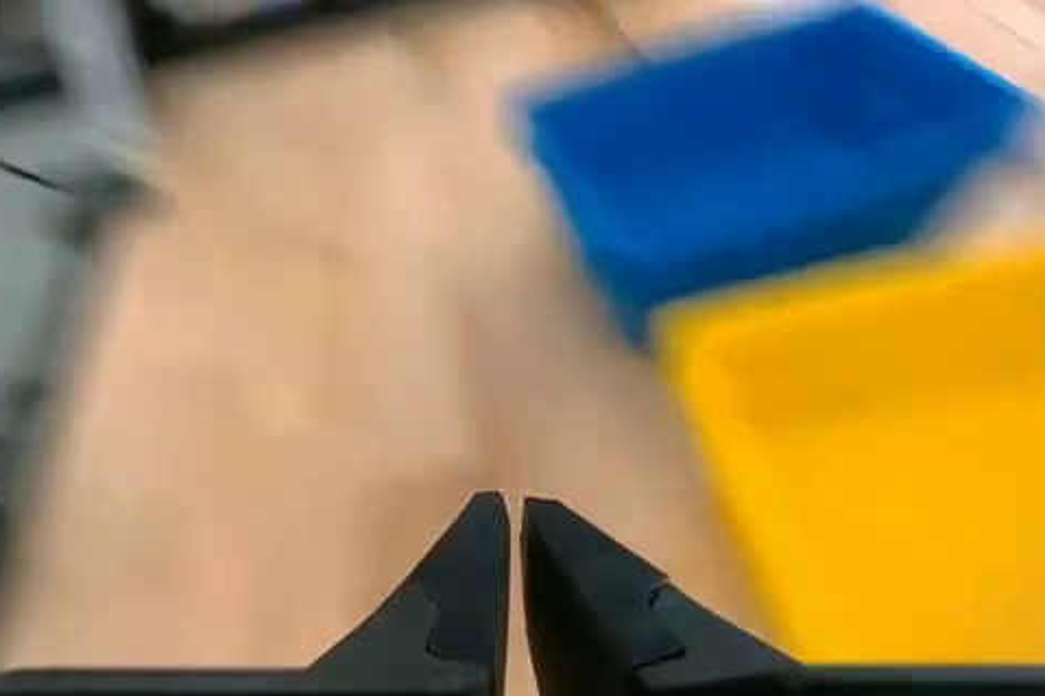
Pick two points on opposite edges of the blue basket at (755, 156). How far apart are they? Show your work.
Real size: about 15.7 cm
Opposite edges: (575, 226), (982, 68)
Size in pixels = sqrt((982 - 575)^2 + (226 - 68)^2) = 437 px
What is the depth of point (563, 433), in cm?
27.6
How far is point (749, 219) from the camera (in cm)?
23.4
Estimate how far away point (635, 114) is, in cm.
31.1
